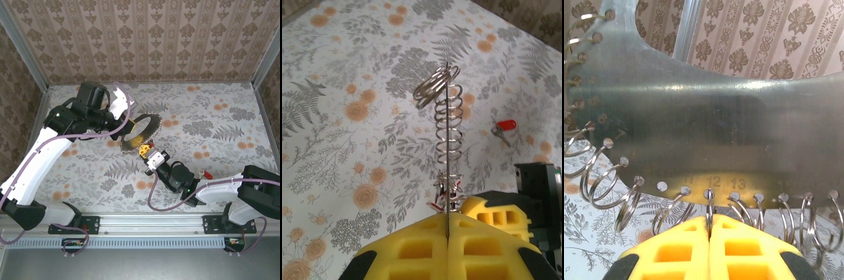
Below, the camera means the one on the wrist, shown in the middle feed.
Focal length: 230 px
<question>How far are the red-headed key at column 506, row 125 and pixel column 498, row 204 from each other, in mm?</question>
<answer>Looks like 340 millimetres.</answer>
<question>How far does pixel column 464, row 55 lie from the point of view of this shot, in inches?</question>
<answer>Around 22.2 inches.</answer>
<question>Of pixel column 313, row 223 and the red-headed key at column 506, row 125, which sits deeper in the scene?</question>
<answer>the red-headed key at column 506, row 125</answer>
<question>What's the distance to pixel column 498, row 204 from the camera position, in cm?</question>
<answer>I'd say 18.0 centimetres.</answer>
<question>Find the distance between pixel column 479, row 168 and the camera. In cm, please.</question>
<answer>The camera is 44.7 centimetres from pixel column 479, row 168.</answer>
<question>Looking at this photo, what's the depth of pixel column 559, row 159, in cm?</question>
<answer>Close to 47.0 centimetres.</answer>
